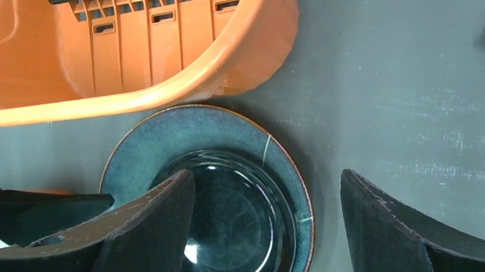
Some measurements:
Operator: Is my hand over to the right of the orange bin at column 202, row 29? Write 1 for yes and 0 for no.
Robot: 1
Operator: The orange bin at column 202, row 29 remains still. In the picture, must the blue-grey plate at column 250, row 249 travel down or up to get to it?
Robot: Up
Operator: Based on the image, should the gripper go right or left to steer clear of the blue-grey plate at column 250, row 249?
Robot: Right
